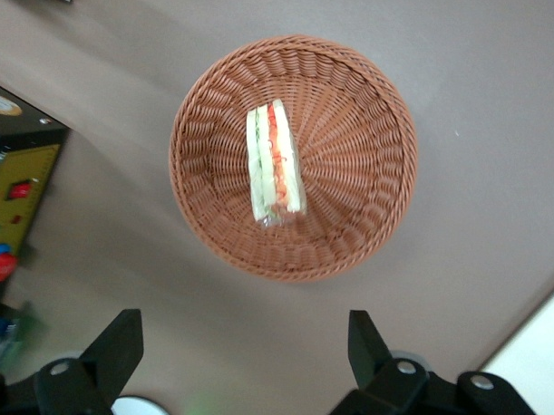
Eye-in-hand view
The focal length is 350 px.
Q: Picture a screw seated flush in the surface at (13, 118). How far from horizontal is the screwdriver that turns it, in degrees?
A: About 1°.
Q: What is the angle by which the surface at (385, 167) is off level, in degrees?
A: About 62°.
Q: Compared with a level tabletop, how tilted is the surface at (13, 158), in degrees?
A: About 89°.
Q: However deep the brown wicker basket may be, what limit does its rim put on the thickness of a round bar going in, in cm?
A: About 27.3 cm.
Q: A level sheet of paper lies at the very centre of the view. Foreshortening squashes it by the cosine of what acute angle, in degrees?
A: About 17°.
